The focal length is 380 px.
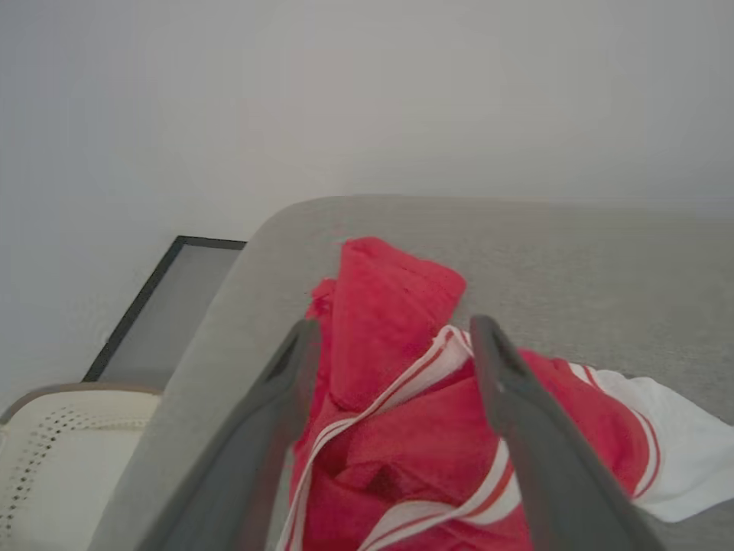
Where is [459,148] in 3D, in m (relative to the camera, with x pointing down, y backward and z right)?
(-0.167, -0.478, 0.121)

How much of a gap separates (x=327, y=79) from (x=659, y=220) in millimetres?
396

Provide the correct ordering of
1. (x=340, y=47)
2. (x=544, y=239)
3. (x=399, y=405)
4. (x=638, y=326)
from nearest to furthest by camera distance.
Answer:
(x=399, y=405), (x=638, y=326), (x=544, y=239), (x=340, y=47)

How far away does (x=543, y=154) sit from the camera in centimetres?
44.9

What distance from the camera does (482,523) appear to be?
148mm

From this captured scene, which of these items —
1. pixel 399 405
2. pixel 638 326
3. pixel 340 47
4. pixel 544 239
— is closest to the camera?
pixel 399 405

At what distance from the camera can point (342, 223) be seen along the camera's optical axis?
37.9 cm

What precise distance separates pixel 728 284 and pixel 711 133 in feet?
0.722

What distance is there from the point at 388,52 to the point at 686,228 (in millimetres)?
352

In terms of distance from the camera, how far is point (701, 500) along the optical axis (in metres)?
0.188

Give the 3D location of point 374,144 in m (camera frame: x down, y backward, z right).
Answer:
(-0.181, -0.512, 0.010)

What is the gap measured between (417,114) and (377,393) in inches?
14.47

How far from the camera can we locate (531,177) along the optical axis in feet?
1.575

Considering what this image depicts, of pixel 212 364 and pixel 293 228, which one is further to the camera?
pixel 293 228

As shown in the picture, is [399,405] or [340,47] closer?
[399,405]

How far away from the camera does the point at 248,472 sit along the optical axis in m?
0.066

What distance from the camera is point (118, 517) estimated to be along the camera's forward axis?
257 millimetres

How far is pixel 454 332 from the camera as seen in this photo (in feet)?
0.689

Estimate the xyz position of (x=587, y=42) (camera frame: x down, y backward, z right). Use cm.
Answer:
(-23.3, -34.2, 21.9)

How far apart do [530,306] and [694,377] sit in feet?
0.374

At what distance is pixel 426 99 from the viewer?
0.442 metres

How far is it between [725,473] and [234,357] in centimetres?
33.4

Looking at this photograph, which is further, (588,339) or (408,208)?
(408,208)
